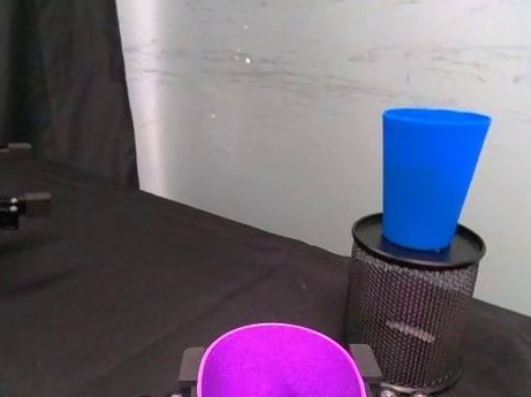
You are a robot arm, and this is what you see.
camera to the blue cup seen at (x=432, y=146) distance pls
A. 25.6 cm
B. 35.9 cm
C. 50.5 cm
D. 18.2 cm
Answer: A. 25.6 cm
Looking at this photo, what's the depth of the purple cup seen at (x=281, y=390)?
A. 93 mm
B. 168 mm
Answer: B. 168 mm
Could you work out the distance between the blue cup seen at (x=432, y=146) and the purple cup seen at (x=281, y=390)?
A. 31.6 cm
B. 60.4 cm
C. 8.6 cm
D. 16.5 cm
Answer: D. 16.5 cm
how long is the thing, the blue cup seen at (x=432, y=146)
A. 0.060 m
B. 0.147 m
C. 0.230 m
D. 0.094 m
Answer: D. 0.094 m
